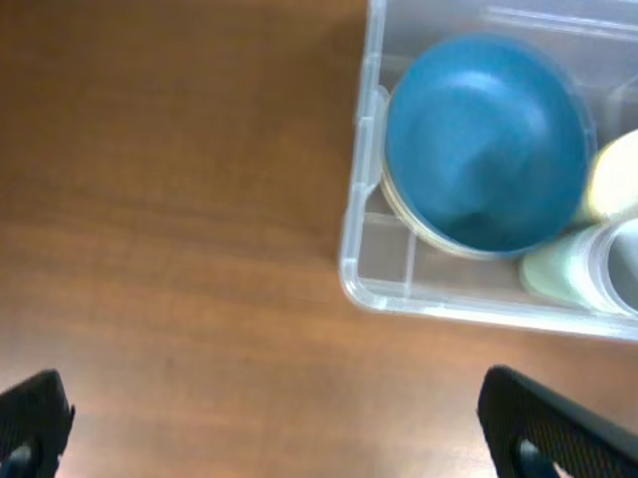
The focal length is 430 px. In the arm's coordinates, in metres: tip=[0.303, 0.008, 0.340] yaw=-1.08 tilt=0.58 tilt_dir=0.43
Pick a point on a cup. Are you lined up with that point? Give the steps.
Cup: at (621, 267)
Where the gripper would land: (266, 313)
Offset right in the image: about 0.289 m
Offset up in the image: about 0.043 m
Image right, in the arm's axes = (cos(yaw), sin(yaw)) = (cos(-1.08), sin(-1.08)) = (0.471, -0.882)
Image up, in the arm's axes = (-sin(yaw), cos(yaw)) = (0.882, 0.471)
Move = offset right * image right + offset up * image up = 0.289 * (0.471, -0.882) + 0.043 * (0.882, 0.471) = (0.174, -0.235) m
New position = tip + move = (0.303, 0.008) + (0.174, -0.235) = (0.477, -0.227) m
Length of the move = sqrt(0.174^2 + (-0.235)^2) = 0.292 m
Lined up (within 0.02 m)? 0.292 >= 0.02, so no
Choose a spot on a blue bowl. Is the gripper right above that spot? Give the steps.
Blue bowl: at (488, 144)
Where the gripper would land: (266, 313)
Offset right in the image: about 0.225 m
Offset up in the image: about 0.173 m
Image right, in the arm's axes = (cos(yaw), sin(yaw)) = (cos(-1.08), sin(-1.08)) = (0.471, -0.882)
Image up, in the arm's axes = (-sin(yaw), cos(yaw)) = (0.882, 0.471)
Move = offset right * image right + offset up * image up = 0.225 * (0.471, -0.882) + 0.173 * (0.882, 0.471) = (0.259, -0.117) m
New position = tip + move = (0.303, 0.008) + (0.259, -0.117) = (0.562, -0.109) m
Length of the move = sqrt(0.259^2 + (-0.117)^2) = 0.284 m
Lined up (within 0.02 m)? 0.284 >= 0.02, so no
